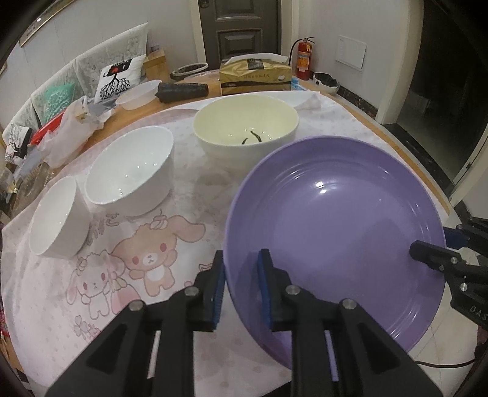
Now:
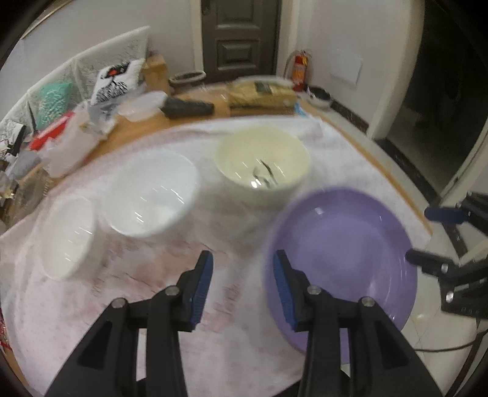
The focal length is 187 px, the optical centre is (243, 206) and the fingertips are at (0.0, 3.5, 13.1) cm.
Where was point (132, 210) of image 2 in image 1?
[113, 186]
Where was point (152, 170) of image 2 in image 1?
[134, 145]
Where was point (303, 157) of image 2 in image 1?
[292, 118]
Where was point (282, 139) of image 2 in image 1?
[269, 104]
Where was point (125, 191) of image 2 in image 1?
[107, 166]
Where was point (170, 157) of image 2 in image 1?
[151, 130]
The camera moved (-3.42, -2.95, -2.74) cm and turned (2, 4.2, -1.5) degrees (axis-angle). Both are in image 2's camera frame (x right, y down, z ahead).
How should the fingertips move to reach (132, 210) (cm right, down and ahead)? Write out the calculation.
Match in image 1: (113, 186)
Lens distortion: too large to triangulate
Estimated depth ≈ 21.8 cm
Right of the camera ≈ -14.8 cm
Down from the camera ≈ 0.5 cm
Offset = (right, down, depth) - fingertips = (-14.8, 0.5, 21.8) - (0.0, 3.5, 13.1) = (-14.8, -3.0, 8.7) cm
Would the fingertips close on that exact spot? no
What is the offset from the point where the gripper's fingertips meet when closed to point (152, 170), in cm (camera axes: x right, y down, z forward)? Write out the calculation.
Match in image 1: (134, 145)
Lens distortion: too large to triangulate
Estimated depth ≈ 22.8 cm
Right of the camera ≈ -12.2 cm
Down from the camera ≈ -4.8 cm
Offset = (right, down, depth) - fingertips = (-12.2, -4.8, 22.8) - (0.0, 3.5, 13.1) = (-12.2, -8.3, 9.7) cm
Would the fingertips close on that exact spot? no
